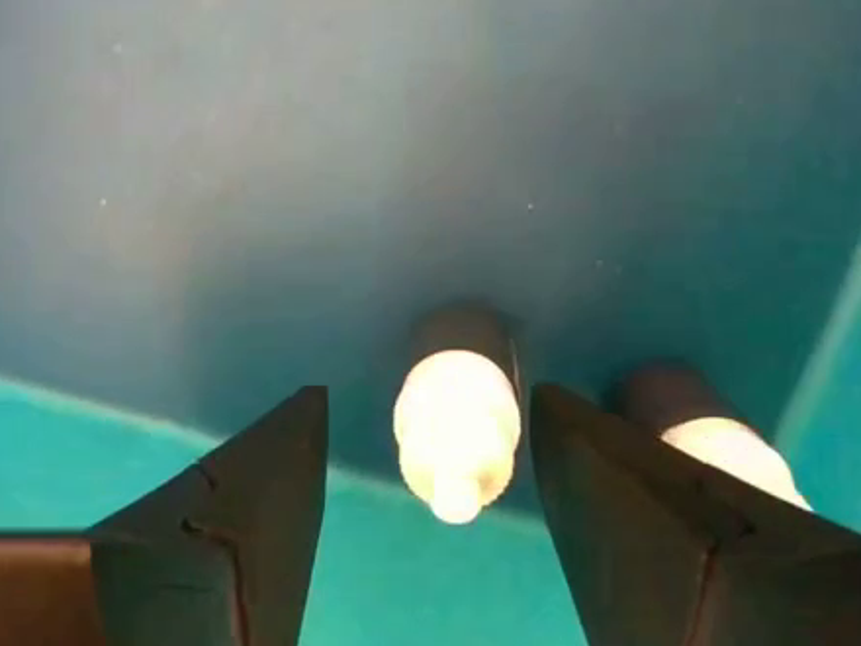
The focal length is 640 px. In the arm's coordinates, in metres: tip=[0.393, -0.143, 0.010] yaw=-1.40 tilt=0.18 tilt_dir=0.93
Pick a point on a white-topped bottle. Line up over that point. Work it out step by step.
White-topped bottle: pixel (454, 427)
Going straight down, the gripper lands at: (434, 416)
Gap right in the picture ~ 0.004 m
Gap up in the picture ~ 0.009 m
Picture right, in the arm's axes = (cos(yaw), sin(yaw)) = (cos(-1.40), sin(-1.40)) = (0.170, -0.985)
Picture up, in the arm's axes = (-sin(yaw), cos(yaw)) = (0.985, 0.170)
Move = gap right * picture right + gap up * picture up = 0.004 * (0.170, -0.985) + 0.009 * (0.985, 0.170) = (0.010, -0.002) m
Goal = tip + move = (0.393, -0.143) + (0.010, -0.002) = (0.403, -0.145) m
Length of the move = sqrt(0.010**2 + (-0.002)**2) = 0.010 m
Lined up before the move (within 0.02 m)? 0.010 < 0.02, so yes
